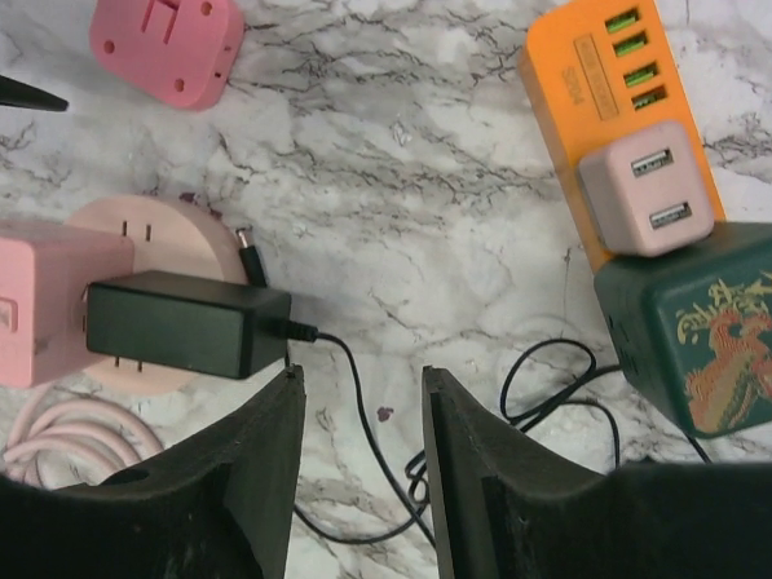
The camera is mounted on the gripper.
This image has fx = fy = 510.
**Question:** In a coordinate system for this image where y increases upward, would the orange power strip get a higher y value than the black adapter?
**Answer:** yes

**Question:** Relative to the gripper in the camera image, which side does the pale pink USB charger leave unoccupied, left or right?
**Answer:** left

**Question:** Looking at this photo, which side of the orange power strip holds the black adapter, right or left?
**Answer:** left

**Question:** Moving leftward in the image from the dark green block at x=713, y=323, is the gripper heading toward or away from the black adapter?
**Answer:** toward

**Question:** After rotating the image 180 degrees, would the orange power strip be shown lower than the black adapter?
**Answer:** yes

